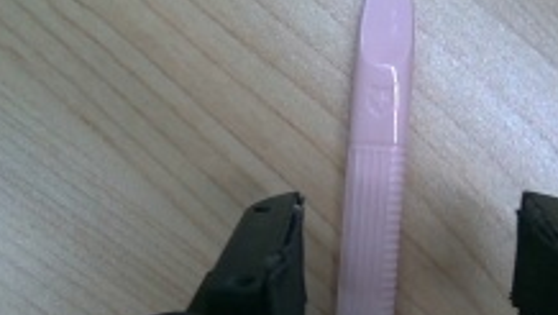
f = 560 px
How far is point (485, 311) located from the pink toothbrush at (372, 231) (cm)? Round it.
3 cm.

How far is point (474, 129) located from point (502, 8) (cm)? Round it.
3 cm.

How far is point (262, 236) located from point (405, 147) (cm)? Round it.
5 cm.

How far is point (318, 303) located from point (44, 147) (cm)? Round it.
7 cm.

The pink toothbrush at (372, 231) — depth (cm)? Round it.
13 cm.

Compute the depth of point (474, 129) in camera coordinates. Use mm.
122 mm.

